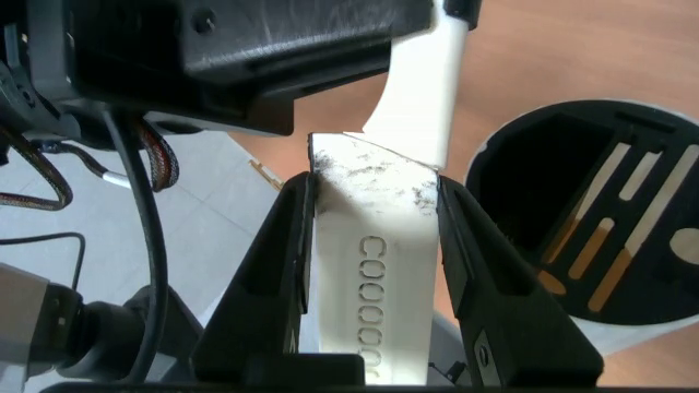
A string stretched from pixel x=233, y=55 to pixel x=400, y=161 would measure 7 cm.
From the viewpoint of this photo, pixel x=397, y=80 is 12 cm away.
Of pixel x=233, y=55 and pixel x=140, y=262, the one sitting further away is pixel x=140, y=262.
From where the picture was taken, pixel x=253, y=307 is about 8 cm away.
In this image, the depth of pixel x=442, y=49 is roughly 12 cm.
